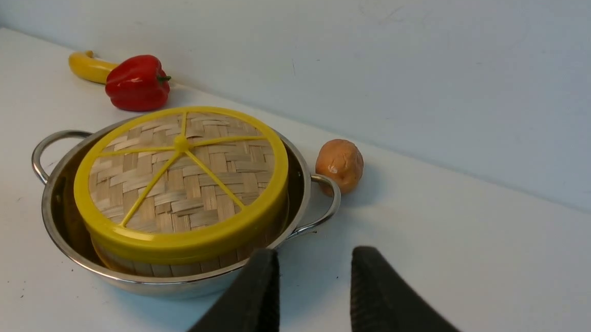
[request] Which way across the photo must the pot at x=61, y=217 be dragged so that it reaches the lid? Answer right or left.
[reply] Right.
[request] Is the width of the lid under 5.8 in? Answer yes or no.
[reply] No.
